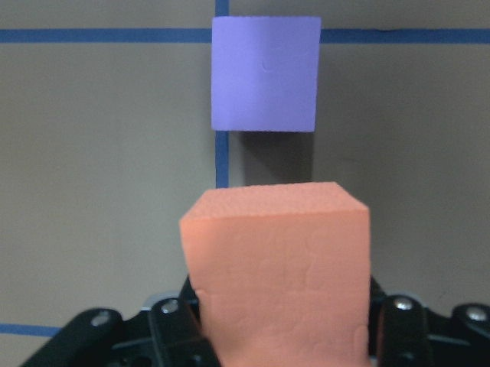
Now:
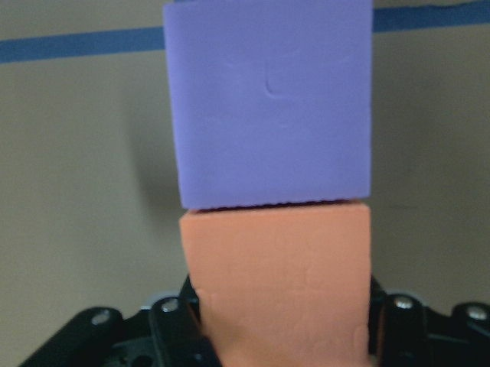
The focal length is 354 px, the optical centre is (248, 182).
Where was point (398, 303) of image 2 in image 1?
on the gripper
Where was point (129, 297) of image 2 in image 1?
[174, 247]
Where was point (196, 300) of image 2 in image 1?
on the gripper
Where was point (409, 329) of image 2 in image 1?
on the gripper
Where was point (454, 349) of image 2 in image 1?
on the gripper
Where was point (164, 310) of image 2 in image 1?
on the gripper
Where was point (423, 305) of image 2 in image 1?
on the gripper
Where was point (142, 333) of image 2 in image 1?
on the gripper
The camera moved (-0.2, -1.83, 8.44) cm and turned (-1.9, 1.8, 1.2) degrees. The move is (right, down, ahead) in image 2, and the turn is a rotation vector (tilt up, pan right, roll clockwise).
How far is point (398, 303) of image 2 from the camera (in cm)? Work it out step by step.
Match in image 1: it moves with the camera, so can't triangulate
Estimated depth ≈ 10.6 cm
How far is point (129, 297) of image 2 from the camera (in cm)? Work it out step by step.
Match in image 1: (174, 247)
Lens distortion: small
Corrected for the turn = (174, 247) rotated by (1.9, -1.8, -1.2) degrees = (164, 237)
Shift in y = 237 - 297 = -60 px
Pixels from centre = 237 - 182 = 55 px
Depth = (focal length * move down - pixels from centre * move ahead) / shift = (354 * (-1.83) - 55 * 8.44) / (-60) = (-647.82 - 464.2) / (-60) = -1112.02 / (-60) = 18.5 cm
